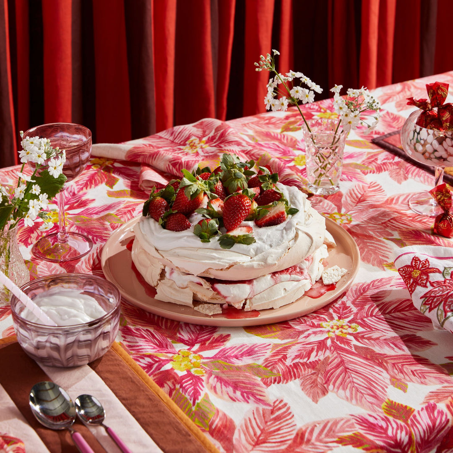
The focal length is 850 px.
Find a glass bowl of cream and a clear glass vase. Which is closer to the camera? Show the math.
Glass bowl of cream: pixel (71, 318), depth ≈ 87.4 cm
Clear glass vase: pixel (324, 154), depth ≈ 120.7 cm
Comparison: 87.4 < 120.7
Closer: glass bowl of cream
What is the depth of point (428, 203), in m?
1.197
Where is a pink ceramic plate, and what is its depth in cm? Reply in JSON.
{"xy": [233, 316], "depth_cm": 94.1}
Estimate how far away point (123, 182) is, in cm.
127.5
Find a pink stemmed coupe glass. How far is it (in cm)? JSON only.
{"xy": [71, 170], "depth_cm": 102.1}
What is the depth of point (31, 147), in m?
0.924
